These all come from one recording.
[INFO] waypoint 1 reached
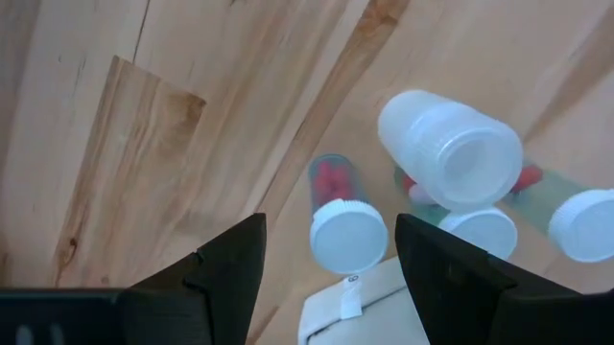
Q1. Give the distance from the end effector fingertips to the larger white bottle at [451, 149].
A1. 47mm

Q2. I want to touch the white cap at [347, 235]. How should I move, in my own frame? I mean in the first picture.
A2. 4mm right, 3mm down, 1mm forward

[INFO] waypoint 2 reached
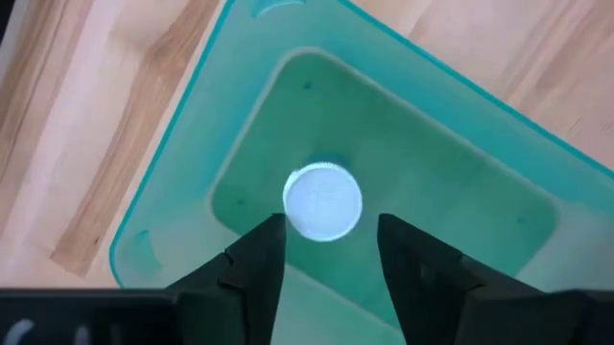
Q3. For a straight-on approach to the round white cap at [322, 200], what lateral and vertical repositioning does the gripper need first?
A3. 5mm left, 11mm up

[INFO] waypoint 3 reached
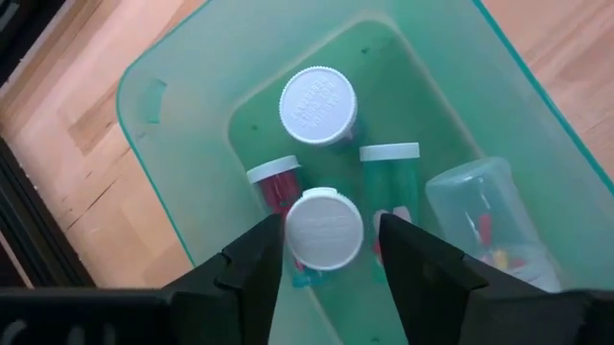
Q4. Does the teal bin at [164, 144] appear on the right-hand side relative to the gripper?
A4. No

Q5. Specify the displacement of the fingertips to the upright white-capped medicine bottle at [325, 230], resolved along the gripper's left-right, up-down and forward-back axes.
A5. 4mm left, 1mm down, 1mm forward

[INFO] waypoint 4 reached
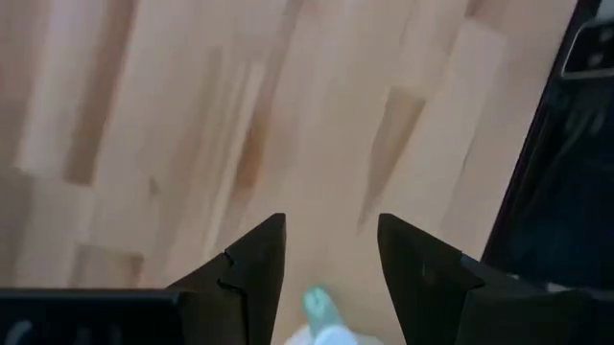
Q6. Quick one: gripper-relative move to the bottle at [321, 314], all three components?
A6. 0mm left, 137mm down, 101mm forward

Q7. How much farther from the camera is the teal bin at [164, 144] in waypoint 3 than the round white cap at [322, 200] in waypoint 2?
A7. 96mm

